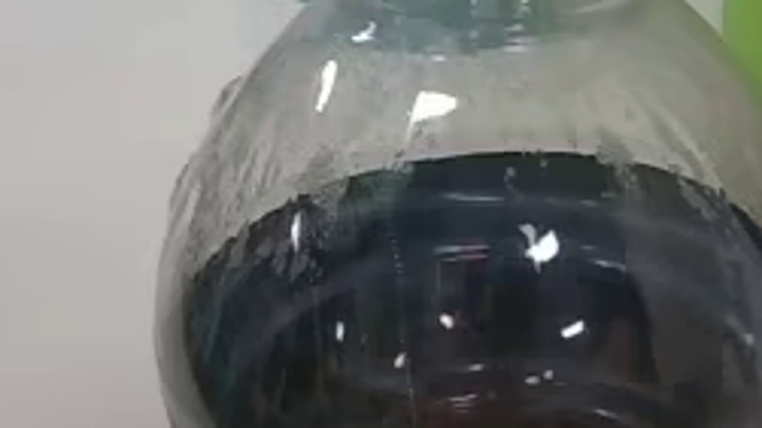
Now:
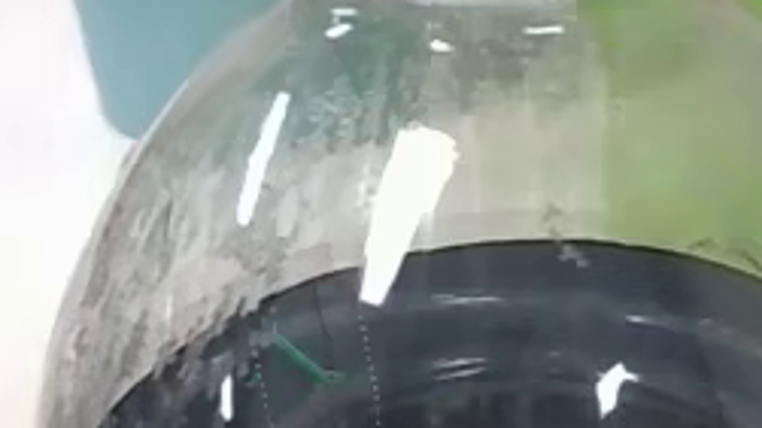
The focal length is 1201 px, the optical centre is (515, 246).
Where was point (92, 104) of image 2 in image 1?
out of view
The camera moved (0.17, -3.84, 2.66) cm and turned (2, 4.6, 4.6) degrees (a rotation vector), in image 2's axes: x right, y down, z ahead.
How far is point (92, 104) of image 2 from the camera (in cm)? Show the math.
Same point in image 1: out of view, so can't triangulate
Estimated depth ≈ 53.8 cm
